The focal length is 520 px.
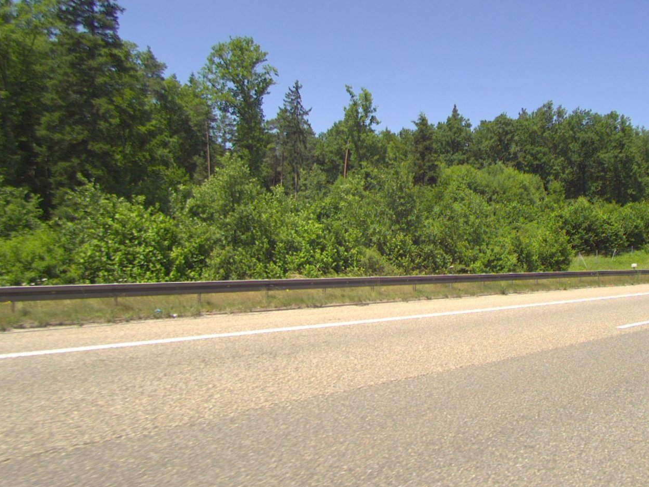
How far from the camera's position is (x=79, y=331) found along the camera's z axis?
9.68 metres

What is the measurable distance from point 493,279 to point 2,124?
177 feet

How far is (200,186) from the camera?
1953 cm

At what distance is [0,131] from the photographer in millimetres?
50134

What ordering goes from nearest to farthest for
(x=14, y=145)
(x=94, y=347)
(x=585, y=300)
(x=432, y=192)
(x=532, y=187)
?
1. (x=94, y=347)
2. (x=585, y=300)
3. (x=14, y=145)
4. (x=432, y=192)
5. (x=532, y=187)

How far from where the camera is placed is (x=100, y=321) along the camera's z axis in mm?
11380

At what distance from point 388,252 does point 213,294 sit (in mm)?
10640

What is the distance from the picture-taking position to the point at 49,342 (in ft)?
28.3

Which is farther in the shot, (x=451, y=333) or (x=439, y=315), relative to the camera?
(x=439, y=315)

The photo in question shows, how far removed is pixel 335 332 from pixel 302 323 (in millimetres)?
1384

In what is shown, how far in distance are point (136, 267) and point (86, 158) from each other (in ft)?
110

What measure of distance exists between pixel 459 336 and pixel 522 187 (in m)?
67.3

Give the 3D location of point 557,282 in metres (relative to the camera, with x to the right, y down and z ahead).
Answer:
(10.62, 1.70, 22.74)

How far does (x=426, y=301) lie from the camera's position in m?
15.7

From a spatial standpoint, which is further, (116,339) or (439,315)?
(439,315)

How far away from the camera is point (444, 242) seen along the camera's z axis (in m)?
25.2

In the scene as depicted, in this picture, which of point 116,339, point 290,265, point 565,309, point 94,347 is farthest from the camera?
point 290,265

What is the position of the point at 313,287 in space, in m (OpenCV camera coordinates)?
(-0.34, 1.33, 16.18)

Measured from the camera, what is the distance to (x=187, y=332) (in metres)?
9.61

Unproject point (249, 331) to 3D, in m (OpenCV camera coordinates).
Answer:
(-1.37, 1.56, 9.70)

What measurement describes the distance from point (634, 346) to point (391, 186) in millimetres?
16527

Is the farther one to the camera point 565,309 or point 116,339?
point 565,309

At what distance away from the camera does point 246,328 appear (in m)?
10.0
